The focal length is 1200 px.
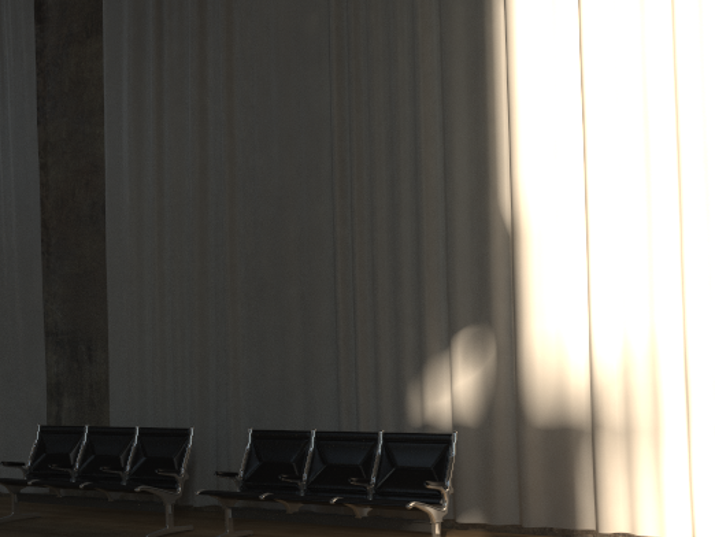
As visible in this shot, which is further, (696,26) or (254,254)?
(254,254)

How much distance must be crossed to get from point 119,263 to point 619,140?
484 centimetres

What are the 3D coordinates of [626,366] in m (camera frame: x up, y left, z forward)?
(-0.69, -1.88, 8.55)

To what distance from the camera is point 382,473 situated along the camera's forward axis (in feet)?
28.2

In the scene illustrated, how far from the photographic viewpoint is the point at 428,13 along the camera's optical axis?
9.55 meters

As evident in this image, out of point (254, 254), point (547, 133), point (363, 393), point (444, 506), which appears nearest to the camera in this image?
point (444, 506)

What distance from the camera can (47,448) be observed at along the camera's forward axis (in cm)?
1049

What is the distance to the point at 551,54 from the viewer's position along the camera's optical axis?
8962 millimetres

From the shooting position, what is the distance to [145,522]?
10.1 meters

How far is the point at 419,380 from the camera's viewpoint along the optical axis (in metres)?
9.41

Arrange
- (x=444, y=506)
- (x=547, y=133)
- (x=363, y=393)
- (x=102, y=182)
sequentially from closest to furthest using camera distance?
(x=444, y=506)
(x=547, y=133)
(x=363, y=393)
(x=102, y=182)

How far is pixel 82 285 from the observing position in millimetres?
11631

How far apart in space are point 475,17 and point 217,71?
2531 mm

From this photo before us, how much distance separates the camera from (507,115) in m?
9.19

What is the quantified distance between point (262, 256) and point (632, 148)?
3.28m

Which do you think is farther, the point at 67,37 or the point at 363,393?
the point at 67,37

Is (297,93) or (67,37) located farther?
(67,37)

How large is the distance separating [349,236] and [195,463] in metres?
2.49

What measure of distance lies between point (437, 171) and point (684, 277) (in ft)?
6.98

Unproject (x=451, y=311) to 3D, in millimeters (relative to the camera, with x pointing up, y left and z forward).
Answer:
(-334, -712, 9248)

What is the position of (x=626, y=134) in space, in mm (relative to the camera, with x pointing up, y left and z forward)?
(929, -1881, 8632)

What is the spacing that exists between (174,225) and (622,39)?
4255 mm

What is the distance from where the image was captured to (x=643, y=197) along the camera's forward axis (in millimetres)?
8565
